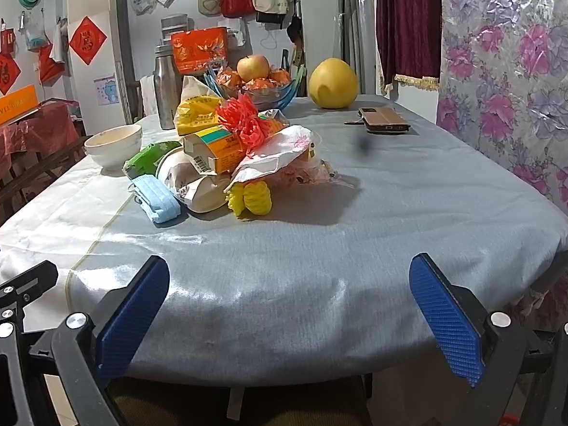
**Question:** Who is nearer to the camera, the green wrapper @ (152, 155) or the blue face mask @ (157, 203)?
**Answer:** The blue face mask.

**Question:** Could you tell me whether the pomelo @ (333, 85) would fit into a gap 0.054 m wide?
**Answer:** No.

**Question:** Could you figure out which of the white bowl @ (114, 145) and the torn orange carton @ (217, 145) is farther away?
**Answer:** The white bowl.

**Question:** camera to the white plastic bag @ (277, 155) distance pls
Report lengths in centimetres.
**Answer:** Roughly 29.2 cm.

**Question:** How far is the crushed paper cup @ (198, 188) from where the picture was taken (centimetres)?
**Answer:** Roughly 31.5 cm.

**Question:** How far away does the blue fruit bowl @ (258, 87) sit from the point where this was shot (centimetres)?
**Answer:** Roughly 67.4 cm.

